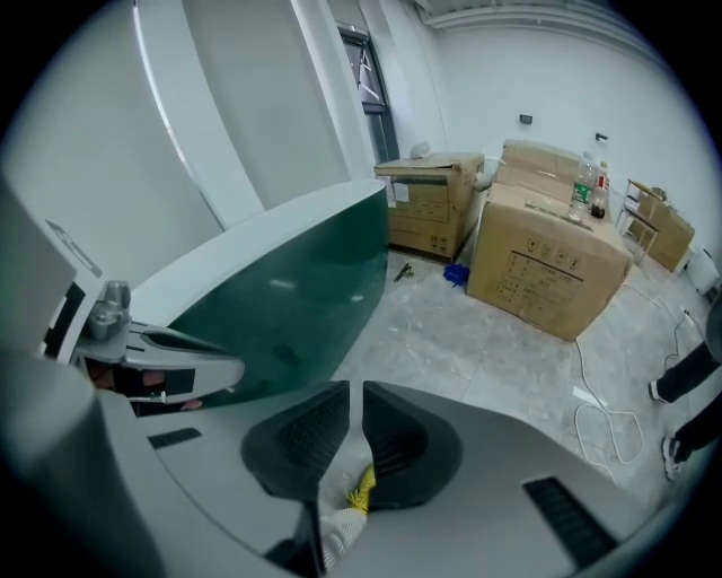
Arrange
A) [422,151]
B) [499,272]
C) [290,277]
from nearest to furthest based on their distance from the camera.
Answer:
1. [290,277]
2. [499,272]
3. [422,151]

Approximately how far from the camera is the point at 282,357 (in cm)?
36.2

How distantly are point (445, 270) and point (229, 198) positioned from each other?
1.173m

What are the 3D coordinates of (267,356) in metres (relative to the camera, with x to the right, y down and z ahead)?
(-0.189, 0.126, 0.320)

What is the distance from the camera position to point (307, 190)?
1.033 metres

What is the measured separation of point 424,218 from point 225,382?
98.0 centimetres

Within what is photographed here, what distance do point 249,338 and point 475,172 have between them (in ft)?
3.894

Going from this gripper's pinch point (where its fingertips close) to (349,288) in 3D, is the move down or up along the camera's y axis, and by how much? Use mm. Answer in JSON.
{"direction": "up", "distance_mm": 75}

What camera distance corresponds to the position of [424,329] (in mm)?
718

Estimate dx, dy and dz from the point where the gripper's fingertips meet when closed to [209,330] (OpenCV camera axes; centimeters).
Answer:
(-21.1, -0.3, 9.4)

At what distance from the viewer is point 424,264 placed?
100.1 centimetres

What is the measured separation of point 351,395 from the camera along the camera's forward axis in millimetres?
599

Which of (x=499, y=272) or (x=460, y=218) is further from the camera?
(x=460, y=218)

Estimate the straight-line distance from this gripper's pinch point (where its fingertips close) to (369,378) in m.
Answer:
0.590

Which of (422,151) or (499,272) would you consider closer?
(499,272)

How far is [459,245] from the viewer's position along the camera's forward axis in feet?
3.072

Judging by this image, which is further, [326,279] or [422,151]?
[422,151]

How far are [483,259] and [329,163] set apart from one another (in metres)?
1.186

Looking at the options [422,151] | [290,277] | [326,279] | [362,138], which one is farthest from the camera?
[362,138]

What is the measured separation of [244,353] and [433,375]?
610 millimetres

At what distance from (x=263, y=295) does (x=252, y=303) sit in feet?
0.078

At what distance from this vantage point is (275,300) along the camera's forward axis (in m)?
0.299

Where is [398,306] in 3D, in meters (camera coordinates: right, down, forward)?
(0.197, 0.054, 0.836)

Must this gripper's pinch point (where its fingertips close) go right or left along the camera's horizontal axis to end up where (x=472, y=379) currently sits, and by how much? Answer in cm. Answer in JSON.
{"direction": "right", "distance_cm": 42.2}

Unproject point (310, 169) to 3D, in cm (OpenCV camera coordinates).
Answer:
(-32.8, -85.6, 98.9)

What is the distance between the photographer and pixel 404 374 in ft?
2.006

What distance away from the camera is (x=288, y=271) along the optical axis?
0.997ft
